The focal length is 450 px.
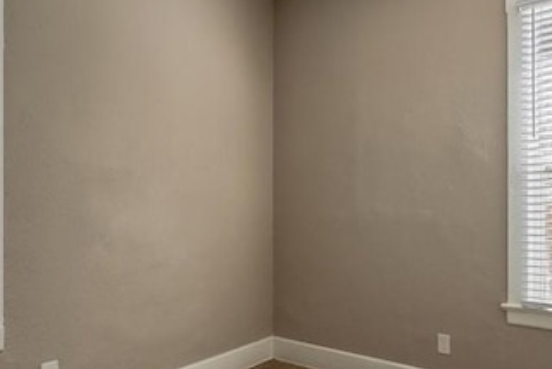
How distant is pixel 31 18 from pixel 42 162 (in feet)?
2.14

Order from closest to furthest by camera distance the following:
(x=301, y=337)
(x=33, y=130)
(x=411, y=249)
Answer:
1. (x=33, y=130)
2. (x=411, y=249)
3. (x=301, y=337)

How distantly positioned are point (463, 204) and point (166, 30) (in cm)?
201

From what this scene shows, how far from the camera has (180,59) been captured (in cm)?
285

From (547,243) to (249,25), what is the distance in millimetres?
2423

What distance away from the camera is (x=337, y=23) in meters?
3.13

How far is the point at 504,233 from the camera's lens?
2.33 meters

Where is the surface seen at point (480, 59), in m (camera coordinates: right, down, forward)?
(1.16, -0.70, 2.48)

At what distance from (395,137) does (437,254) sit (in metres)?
0.78

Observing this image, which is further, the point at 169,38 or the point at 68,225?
the point at 169,38

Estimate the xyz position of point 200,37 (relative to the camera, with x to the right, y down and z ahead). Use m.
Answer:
(-0.46, -0.92, 2.98)

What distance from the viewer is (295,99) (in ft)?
11.0

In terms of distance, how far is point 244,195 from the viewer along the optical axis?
3.24 metres

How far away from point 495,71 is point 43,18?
2.28 m

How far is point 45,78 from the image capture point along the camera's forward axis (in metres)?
2.24

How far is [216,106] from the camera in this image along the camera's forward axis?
121 inches

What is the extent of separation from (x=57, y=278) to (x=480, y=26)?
2573 mm

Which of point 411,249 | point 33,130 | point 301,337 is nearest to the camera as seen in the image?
point 33,130

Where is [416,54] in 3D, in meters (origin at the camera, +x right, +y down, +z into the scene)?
(0.87, -0.79, 2.74)

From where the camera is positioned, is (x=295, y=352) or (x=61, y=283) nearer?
(x=61, y=283)

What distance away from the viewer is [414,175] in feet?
8.93

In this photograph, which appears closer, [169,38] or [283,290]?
[169,38]

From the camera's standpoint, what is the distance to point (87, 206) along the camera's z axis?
7.78 feet
